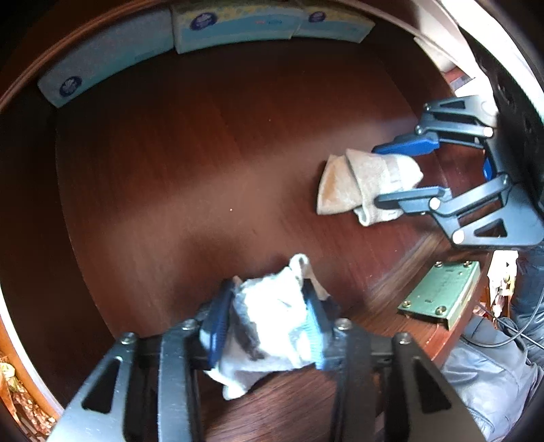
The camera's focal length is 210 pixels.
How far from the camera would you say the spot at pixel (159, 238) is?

12.5 cm

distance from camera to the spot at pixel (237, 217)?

13.9 cm

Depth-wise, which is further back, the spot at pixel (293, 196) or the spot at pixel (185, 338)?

the spot at pixel (293, 196)

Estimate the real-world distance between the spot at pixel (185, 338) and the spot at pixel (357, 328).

7.2 cm

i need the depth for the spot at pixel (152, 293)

12.1 cm

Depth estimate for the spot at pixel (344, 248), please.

15.7 cm

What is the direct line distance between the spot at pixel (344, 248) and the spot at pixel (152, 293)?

14.7 cm

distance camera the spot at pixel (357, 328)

7.7 cm

